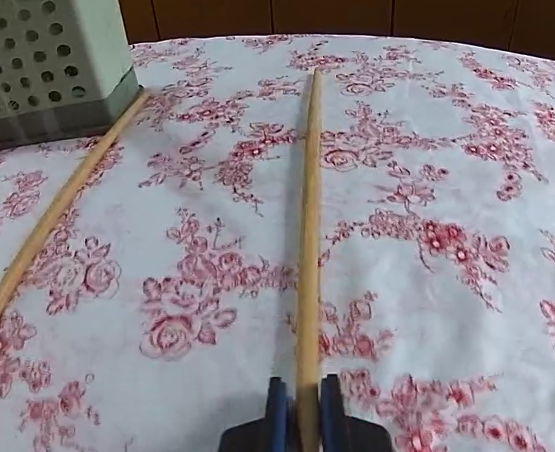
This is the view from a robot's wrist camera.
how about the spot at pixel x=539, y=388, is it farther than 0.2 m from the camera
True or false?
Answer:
False.
